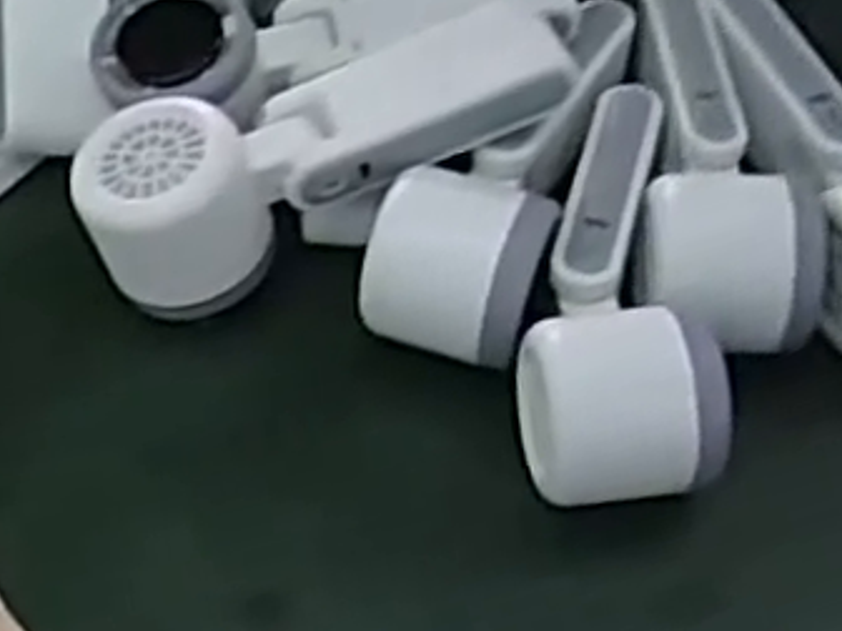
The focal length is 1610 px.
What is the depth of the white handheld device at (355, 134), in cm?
54.4
